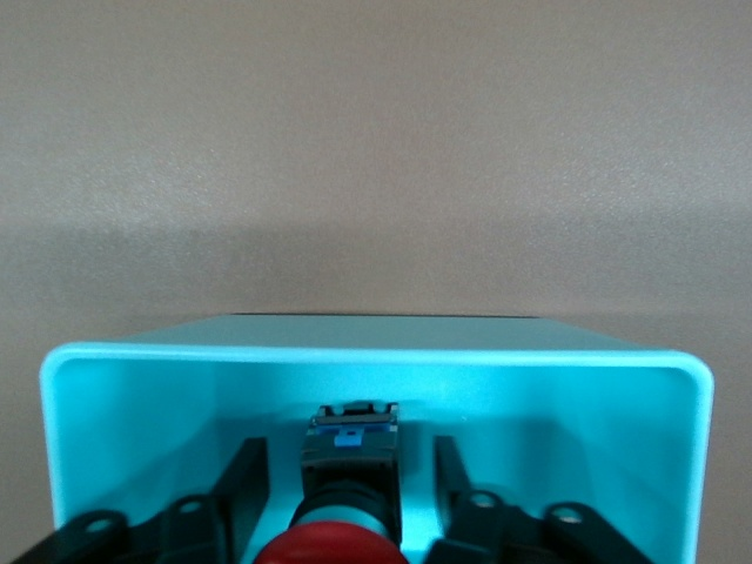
> Please find the distance between the cyan box seen at (376, 358) and the gripper's fingertips.
9 centimeters
> What is the separation between the fingertips and the red button seen at (348, 492)?
6 centimeters
